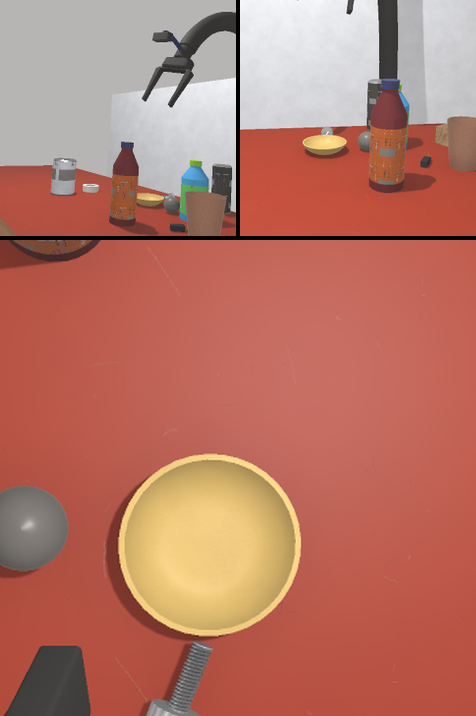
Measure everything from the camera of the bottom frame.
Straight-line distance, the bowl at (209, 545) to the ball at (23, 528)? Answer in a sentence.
Measured in 3D, the distance from the bowl at (209, 545) to the ball at (23, 528) is 101 mm.

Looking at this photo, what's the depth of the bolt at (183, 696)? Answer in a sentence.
In camera coordinates, the bolt at (183, 696) has a depth of 456 mm.

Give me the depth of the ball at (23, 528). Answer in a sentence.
From where the picture was taken, the ball at (23, 528) is about 424 mm away.

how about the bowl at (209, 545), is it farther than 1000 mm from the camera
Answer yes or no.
No.

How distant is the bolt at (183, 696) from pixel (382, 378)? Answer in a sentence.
Taking depth into account, pixel (382, 378) and the bolt at (183, 696) are 208 mm apart.

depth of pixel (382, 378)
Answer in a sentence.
The distance between the lens and pixel (382, 378) is 490 mm.

